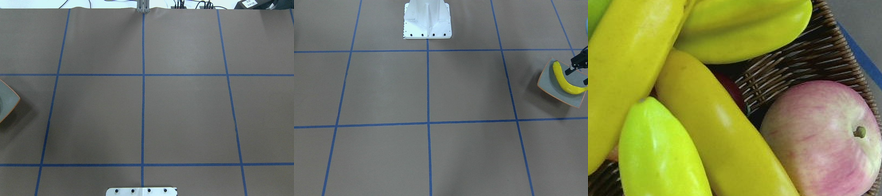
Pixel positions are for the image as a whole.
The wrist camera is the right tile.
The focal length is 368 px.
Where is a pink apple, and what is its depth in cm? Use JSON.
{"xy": [822, 142], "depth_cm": 22.1}
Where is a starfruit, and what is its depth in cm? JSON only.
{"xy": [750, 7], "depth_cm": 21.6}
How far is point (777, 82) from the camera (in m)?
0.297
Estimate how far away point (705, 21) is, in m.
0.219
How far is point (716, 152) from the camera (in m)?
0.187
